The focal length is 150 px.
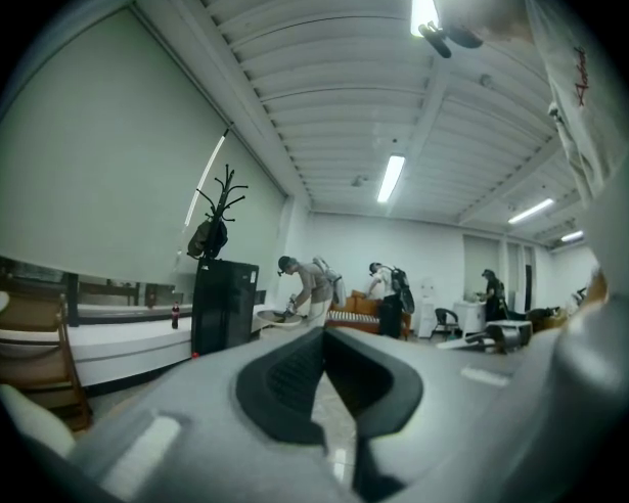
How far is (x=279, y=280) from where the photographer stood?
2660mm

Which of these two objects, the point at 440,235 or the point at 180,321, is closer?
the point at 180,321

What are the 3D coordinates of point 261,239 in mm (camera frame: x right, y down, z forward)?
(-837, -187, 2355)

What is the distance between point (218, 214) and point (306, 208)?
280.3 cm

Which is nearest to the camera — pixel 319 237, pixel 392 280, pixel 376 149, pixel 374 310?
pixel 376 149

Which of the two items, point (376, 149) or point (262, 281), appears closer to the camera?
point (376, 149)

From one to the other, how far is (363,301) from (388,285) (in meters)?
0.886

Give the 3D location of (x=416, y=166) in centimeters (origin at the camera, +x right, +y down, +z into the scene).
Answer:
(157.5, -132.8, 195.0)

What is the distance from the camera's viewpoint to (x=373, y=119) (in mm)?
1420

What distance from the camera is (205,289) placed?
923 millimetres

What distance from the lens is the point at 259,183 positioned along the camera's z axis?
2.130 meters

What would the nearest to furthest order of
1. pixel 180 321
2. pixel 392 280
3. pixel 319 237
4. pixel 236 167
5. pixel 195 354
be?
pixel 195 354 < pixel 180 321 < pixel 236 167 < pixel 392 280 < pixel 319 237

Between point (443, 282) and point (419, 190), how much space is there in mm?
2131

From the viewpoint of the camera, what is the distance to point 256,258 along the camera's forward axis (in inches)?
88.93

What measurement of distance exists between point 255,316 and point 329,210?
2.841m

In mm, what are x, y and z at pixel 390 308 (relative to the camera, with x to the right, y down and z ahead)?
(1261, 947, 2331)

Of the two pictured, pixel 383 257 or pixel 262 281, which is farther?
pixel 383 257

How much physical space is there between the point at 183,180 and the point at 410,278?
404.7 cm

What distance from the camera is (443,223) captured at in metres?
3.045

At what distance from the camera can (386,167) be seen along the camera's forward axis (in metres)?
2.157

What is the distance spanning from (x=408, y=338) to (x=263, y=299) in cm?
286.7

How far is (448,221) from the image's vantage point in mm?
3005

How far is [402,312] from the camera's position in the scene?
2.402 m
